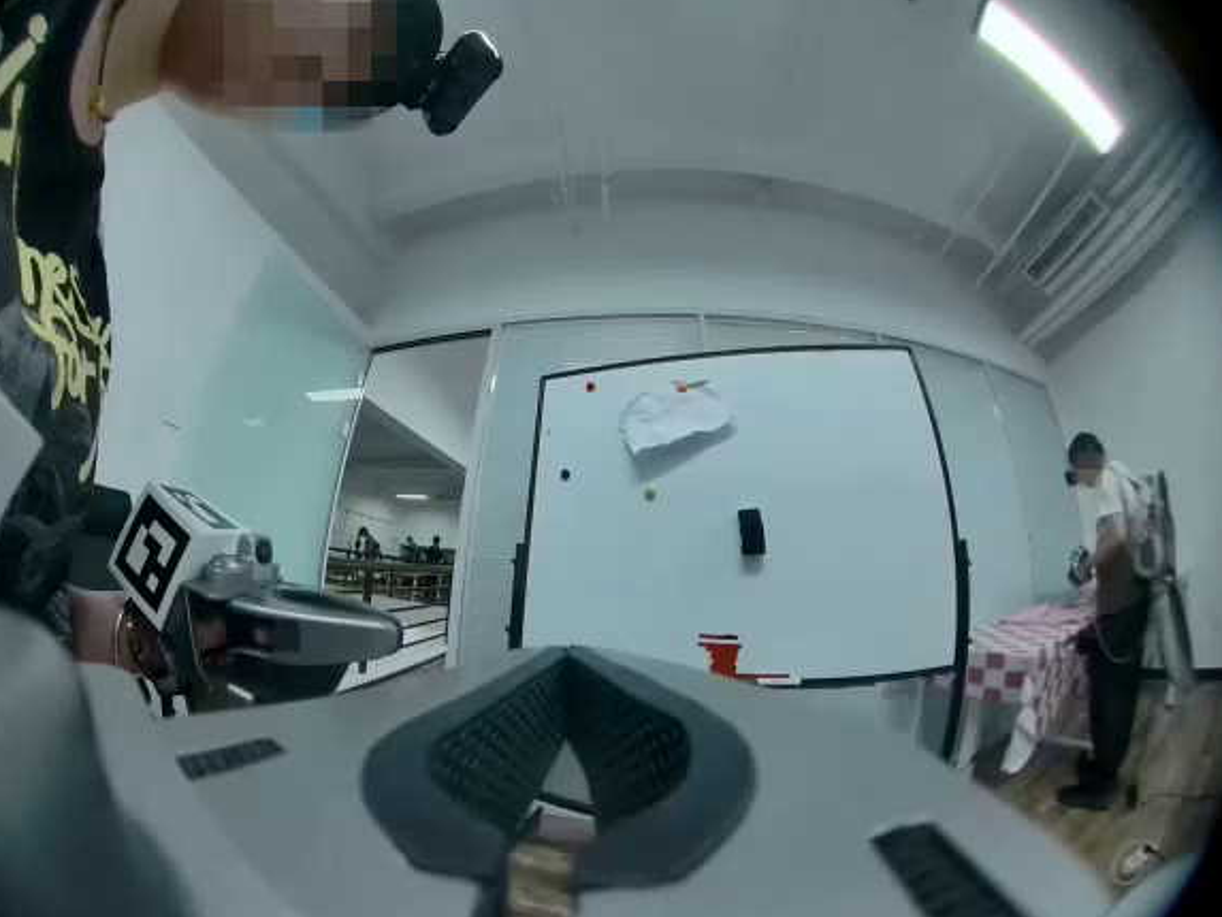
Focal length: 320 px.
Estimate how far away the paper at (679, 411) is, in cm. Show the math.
Physical size ≈ 29.9 cm
Opposite edges: (621, 429), (721, 399)
Apparent size = √((721 − 621)² + (429 − 399)²) = 104 px
Distance from the camera = focal length × physical size ÷ apparent size = 320 × 29.9 ÷ 104 = 92.0 cm
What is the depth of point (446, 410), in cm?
242.2
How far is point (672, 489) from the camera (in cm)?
81.2
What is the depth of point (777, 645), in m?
0.605
